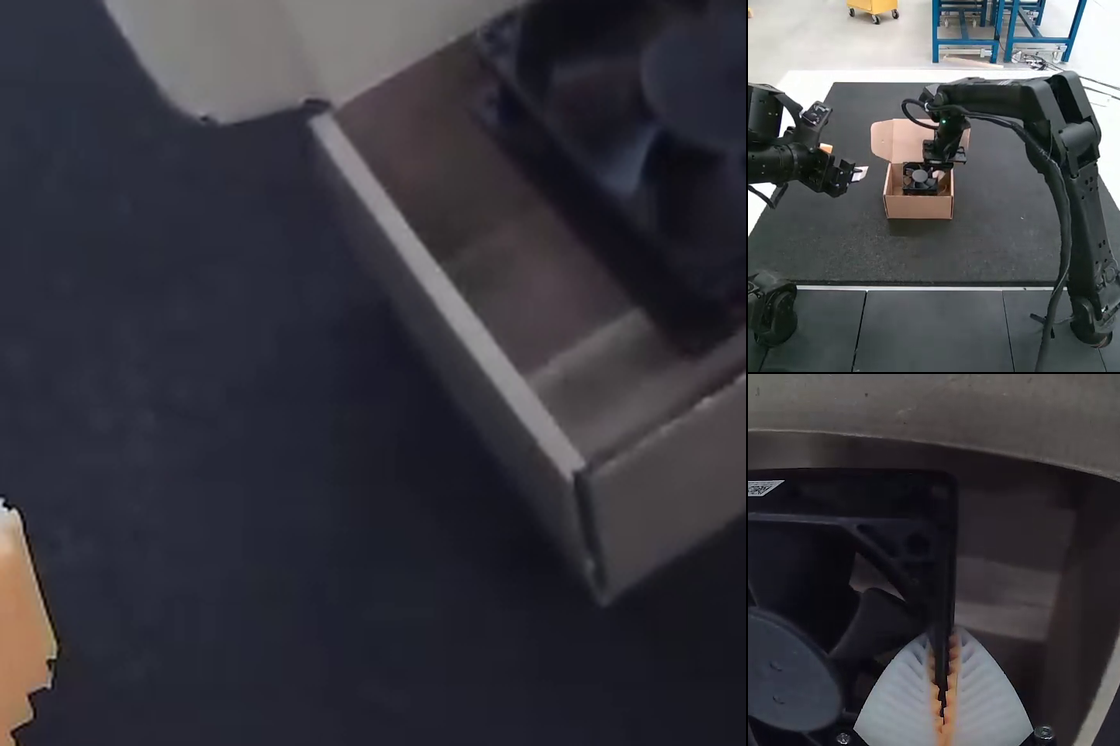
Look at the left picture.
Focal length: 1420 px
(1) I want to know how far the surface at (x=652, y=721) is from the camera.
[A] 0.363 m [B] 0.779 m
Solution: A
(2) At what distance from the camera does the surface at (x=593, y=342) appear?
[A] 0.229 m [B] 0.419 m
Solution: B
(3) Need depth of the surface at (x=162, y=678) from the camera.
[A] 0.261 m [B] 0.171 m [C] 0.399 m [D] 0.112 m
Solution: C
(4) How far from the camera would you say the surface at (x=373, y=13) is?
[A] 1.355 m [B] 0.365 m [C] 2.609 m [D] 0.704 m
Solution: B
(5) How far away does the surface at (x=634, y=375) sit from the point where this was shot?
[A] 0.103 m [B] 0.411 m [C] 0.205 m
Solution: B
